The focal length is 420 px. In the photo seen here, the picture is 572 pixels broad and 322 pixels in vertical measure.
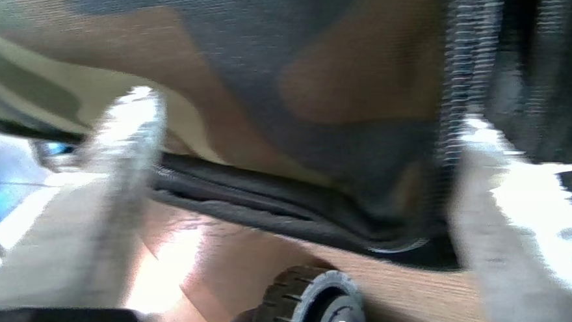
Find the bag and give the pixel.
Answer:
[244, 29]

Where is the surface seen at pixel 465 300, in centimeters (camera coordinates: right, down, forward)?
(16.5, 12.9, 40.7)

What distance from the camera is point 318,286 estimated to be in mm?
456

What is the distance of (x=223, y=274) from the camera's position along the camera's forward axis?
632mm

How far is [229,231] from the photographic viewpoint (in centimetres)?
53.9

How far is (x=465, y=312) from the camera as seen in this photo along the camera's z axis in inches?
16.53

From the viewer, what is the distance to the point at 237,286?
24.93 inches

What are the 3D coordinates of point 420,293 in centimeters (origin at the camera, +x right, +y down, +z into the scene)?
(13.2, 13.0, 43.3)

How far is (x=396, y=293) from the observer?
45.6 cm

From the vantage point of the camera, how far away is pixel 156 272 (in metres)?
0.776

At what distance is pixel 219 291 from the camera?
26.75 inches
